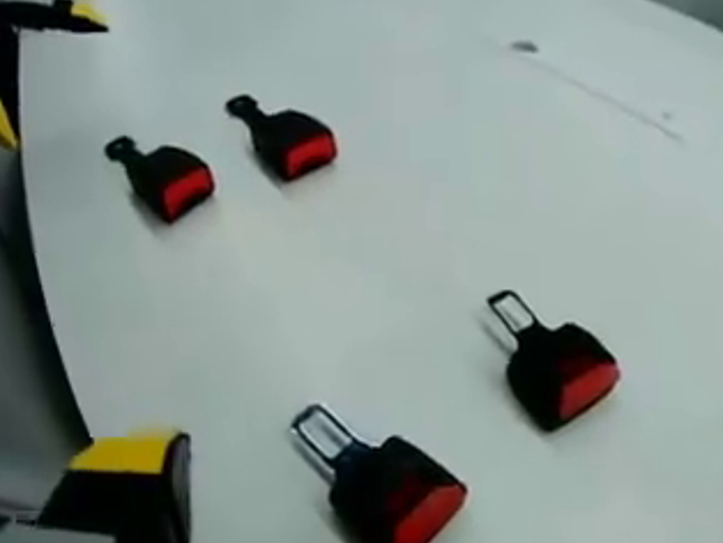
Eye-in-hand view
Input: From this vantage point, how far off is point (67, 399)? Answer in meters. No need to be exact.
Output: 0.27 meters
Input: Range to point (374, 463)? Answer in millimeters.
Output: 208 millimeters
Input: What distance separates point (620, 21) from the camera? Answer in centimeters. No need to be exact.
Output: 69 centimeters
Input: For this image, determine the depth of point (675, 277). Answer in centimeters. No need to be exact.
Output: 30 centimeters
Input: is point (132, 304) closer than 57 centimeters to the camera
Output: Yes
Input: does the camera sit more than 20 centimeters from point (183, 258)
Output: Yes
